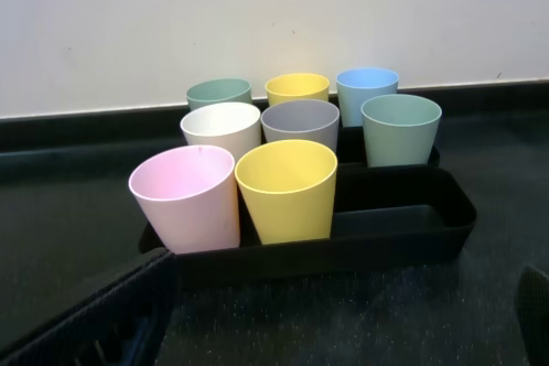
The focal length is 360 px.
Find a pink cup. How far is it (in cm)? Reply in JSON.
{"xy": [189, 198], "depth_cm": 23.1}
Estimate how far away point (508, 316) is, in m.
0.245
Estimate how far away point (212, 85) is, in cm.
42.7
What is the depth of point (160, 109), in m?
0.465
